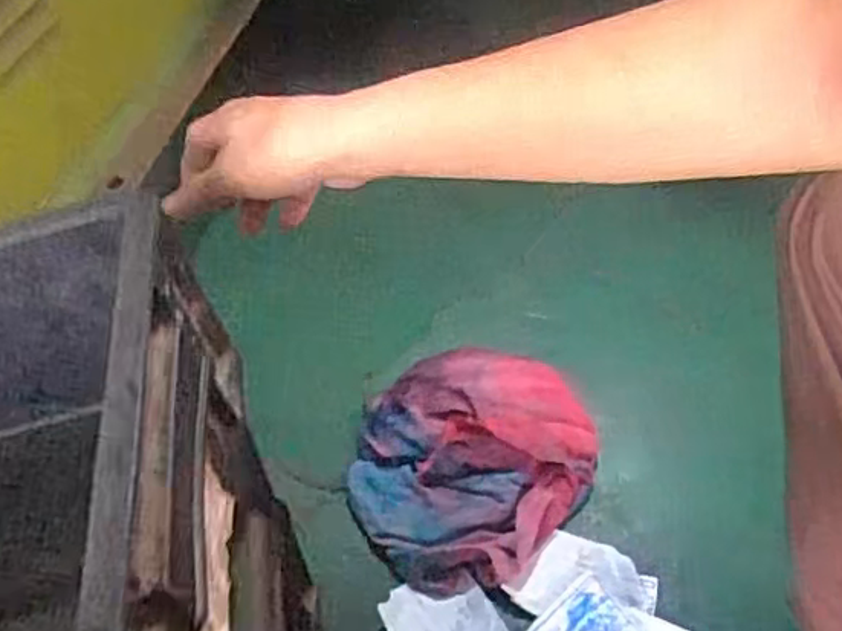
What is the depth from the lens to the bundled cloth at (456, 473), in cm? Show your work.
Edge pixels: (347, 471), (596, 471)
Physical size across the line of sight ≈ 19.7 cm
Apparent size = 596 - 347 = 249 px
Focal length ≈ 860 px
Depth = focal length · physical size / apparent size = 860 · 19.7 / 249 = 68.0 cm
